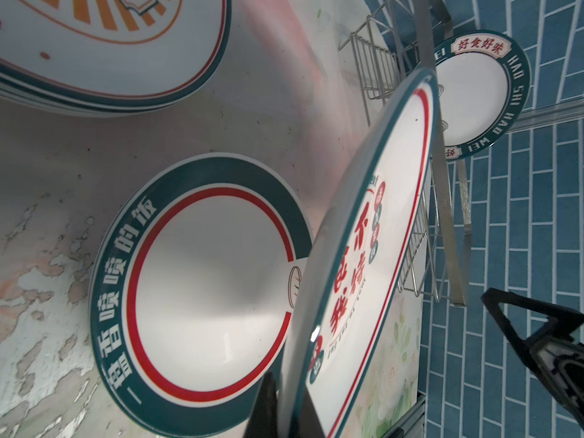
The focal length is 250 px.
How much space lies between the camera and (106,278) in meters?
0.125

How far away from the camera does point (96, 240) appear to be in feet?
0.484

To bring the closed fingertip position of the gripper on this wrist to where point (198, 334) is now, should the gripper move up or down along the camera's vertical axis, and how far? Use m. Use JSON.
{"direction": "down", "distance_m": 0.024}

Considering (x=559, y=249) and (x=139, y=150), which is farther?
(x=559, y=249)

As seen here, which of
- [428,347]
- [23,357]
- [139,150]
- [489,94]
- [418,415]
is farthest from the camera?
[428,347]

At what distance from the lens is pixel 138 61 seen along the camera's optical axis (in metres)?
0.141

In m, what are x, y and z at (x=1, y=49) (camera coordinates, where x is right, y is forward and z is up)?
(-0.119, 0.101, 0.065)

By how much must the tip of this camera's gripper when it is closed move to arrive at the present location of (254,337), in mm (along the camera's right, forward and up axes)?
(-30, 128, -44)

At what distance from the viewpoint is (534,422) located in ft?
1.857

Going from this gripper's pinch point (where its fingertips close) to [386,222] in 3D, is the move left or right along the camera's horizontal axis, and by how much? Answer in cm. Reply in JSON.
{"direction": "right", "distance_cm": 7.3}

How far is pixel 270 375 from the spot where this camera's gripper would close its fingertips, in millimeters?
6

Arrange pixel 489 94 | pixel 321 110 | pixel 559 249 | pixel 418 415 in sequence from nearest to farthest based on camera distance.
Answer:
pixel 321 110
pixel 489 94
pixel 559 249
pixel 418 415

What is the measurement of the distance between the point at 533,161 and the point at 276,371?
84.3cm

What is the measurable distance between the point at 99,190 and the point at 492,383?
2.958 feet

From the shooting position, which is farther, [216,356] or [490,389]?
[490,389]

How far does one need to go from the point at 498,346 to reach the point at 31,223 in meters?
0.906

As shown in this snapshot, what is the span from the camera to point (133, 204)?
13.7 centimetres

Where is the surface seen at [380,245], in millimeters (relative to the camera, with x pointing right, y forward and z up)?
(65, 185, -20)

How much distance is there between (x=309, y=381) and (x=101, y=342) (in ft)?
0.370

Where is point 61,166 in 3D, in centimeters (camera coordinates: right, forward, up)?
(-13.3, 13.8, 2.8)

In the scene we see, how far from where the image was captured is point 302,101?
0.308 meters

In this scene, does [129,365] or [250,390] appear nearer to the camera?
[129,365]

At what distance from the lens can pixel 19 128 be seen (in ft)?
0.416

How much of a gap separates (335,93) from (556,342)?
34.4 centimetres

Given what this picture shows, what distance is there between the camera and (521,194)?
0.688m

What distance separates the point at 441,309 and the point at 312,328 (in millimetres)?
840

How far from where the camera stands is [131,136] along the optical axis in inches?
6.53
